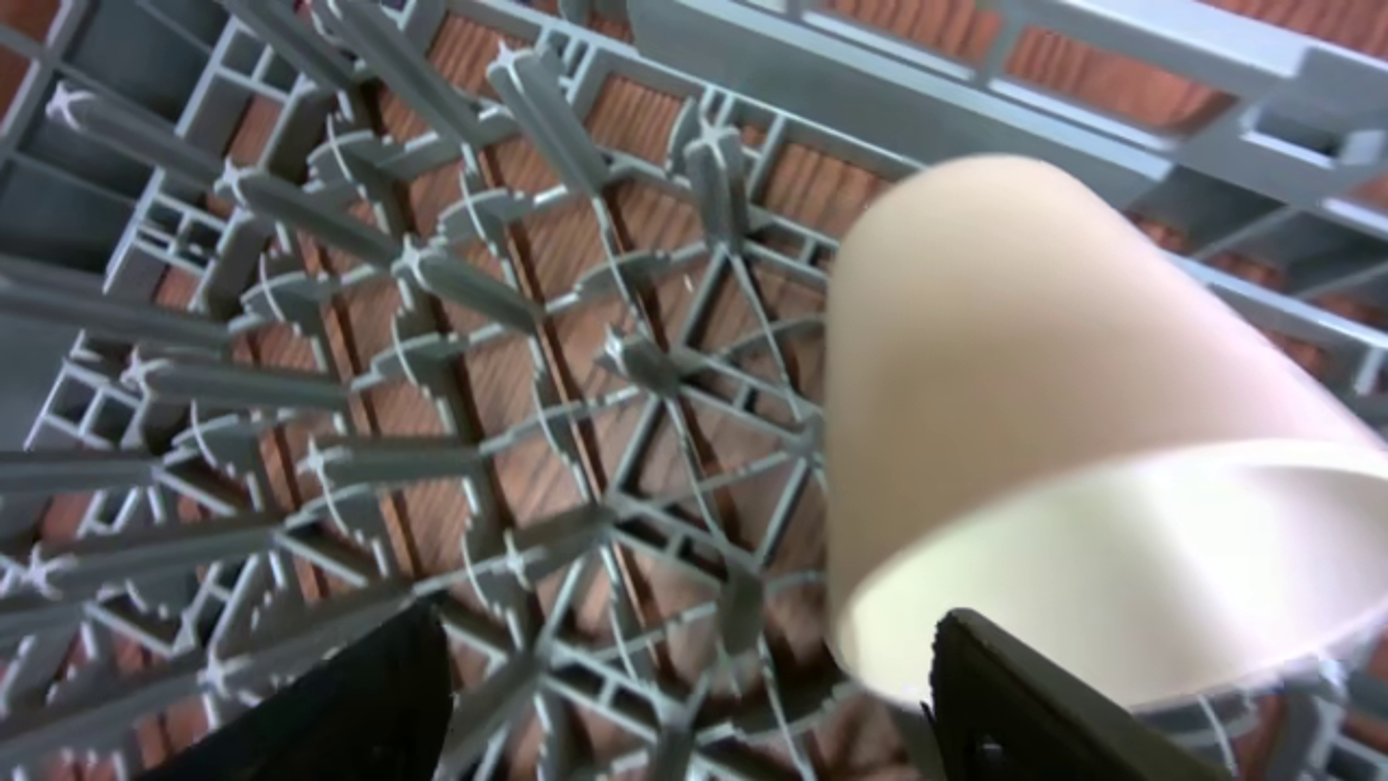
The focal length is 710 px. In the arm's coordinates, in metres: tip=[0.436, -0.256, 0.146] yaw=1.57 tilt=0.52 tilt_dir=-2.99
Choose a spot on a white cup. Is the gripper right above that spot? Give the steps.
White cup: at (1042, 391)
Spot straight below the gripper: (724, 533)
Offset right in the picture ≈ 0.045 m
Offset up in the picture ≈ 0.035 m
Picture right, in the arm's axes = (cos(yaw), sin(yaw)) = (cos(1.57), sin(1.57)) = (0.001, 1.000)
Picture up, in the arm's axes = (-sin(yaw), cos(yaw)) = (-1.000, 0.001)
Move = offset right · picture right + offset up · picture up = 0.045 · (0.001, 1.000) + 0.035 · (-1.000, 0.001) = (-0.035, 0.045) m
Goal = tip + move = (0.436, -0.256) + (-0.035, 0.045) = (0.401, -0.211) m
Length of the move = √((-0.035)² + 0.045²) = 0.057 m
Lined up (within 0.02 m)? 0.057 ≥ 0.02, so no
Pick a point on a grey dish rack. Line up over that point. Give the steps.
Grey dish rack: at (434, 326)
Spot straight below the gripper: (724, 533)
Offset right in the picture ≈ -0.103 m
Offset up in the picture ≈ 0.070 m
Picture right, in the arm's axes = (cos(yaw), sin(yaw)) = (cos(1.57), sin(1.57)) = (0.001, 1.000)
Picture up, in the arm's axes = (-sin(yaw), cos(yaw)) = (-1.000, 0.001)
Move = offset right · picture right + offset up · picture up = -0.103 · (0.001, 1.000) + 0.070 · (-1.000, 0.001) = (-0.070, -0.103) m
Goal = tip + move = (0.436, -0.256) + (-0.070, -0.103) = (0.366, -0.359) m
Length of the move = √((-0.070)² + (-0.103)²) = 0.125 m
Lined up to begin with (within 0.02 m)? 0.125 ≥ 0.02, so no
